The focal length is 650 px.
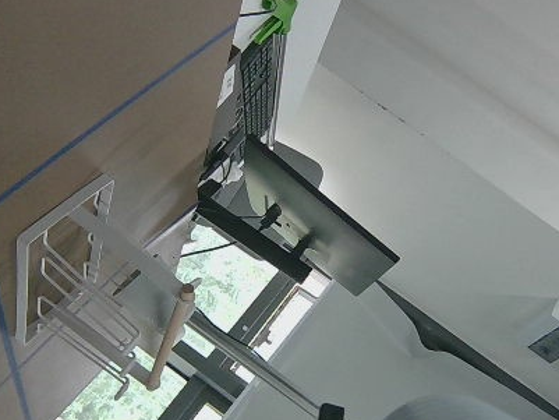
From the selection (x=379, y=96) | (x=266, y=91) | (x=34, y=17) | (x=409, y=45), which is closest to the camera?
(x=34, y=17)

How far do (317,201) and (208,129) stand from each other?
0.211 meters

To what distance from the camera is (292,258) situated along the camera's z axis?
1.266 meters

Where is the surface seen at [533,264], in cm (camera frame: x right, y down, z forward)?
(98.5, 21.0, 246.0)

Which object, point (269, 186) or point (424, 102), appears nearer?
point (269, 186)

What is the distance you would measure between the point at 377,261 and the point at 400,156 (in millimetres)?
1498

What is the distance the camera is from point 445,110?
97.30 inches

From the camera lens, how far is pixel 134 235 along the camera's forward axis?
3.222 feet

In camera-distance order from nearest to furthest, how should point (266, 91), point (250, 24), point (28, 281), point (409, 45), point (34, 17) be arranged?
1. point (34, 17)
2. point (28, 281)
3. point (250, 24)
4. point (266, 91)
5. point (409, 45)

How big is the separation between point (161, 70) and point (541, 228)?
6.391ft

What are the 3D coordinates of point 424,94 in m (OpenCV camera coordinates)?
(0.558, -0.445, 2.489)

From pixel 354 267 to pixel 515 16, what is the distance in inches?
73.62

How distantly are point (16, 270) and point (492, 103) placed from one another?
7.164 ft

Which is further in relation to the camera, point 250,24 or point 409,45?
point 409,45

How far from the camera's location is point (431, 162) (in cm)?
243.1

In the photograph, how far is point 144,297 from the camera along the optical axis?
2.551 feet

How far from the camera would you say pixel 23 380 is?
95.3 cm

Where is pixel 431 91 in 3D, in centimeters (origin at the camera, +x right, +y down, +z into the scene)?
(58.9, -45.9, 250.6)

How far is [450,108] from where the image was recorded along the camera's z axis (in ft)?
8.156

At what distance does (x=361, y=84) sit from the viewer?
8.000 feet

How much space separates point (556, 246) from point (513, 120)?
0.523 meters

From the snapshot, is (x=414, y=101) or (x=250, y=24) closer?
(x=250, y=24)

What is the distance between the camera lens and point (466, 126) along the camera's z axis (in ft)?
8.051
